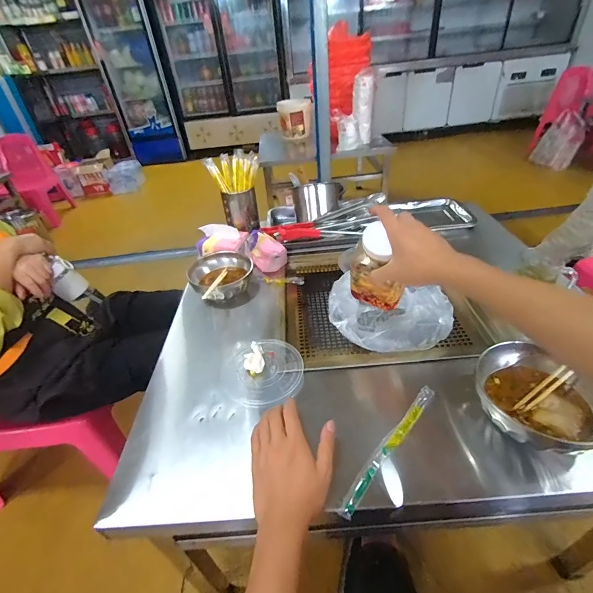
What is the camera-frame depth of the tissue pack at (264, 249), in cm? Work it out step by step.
Opposite edges: (265, 232), (265, 273)
Actual size parallel to the image plane: about 10.6 cm
Apparent size = 273 - 232 = 41 px
Focal length: about 330 px
Distance = focal length * actual size / apparent size = 330 * 10.6 / 41 = 85.3 cm
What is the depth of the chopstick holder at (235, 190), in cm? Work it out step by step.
Opposite edges: (225, 153), (249, 232)
Actual size parallel to the image plane: about 23.4 cm
Apparent size = sqrt((249 - 225)^2 + (232 - 153)^2) = 83 px
Distance = focal length * actual size / apparent size = 330 * 23.4 / 83 = 93.0 cm
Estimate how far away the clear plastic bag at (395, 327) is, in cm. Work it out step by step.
Opposite edges: (328, 305), (453, 328)
Actual size parallel to the image plane: about 25.1 cm
Apparent size = sqrt((453 - 328)^2 + (328 - 305)^2) = 127 px
Distance = focal length * actual size / apparent size = 330 * 25.1 / 127 = 65.2 cm
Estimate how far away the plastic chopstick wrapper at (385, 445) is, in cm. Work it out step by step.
Opposite edges: (429, 387), (340, 516)
Actual size parallel to the image plane: about 22.5 cm
Apparent size = sqrt((429 - 340)^2 + (516 - 387)^2) = 157 px
Distance = focal length * actual size / apparent size = 330 * 22.5 / 157 = 47.3 cm
